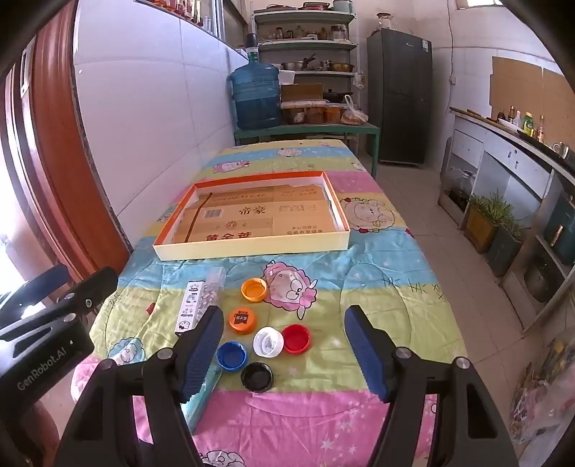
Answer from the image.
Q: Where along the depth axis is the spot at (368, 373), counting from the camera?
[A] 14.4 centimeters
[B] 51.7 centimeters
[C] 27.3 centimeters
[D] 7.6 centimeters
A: D
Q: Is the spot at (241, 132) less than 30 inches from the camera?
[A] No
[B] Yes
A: A
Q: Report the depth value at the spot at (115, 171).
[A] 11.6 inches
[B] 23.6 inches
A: A
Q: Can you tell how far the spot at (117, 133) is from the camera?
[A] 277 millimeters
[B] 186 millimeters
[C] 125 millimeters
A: A
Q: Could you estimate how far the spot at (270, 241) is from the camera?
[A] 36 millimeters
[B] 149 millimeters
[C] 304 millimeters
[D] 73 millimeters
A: C
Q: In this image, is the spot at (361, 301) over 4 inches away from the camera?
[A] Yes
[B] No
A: A
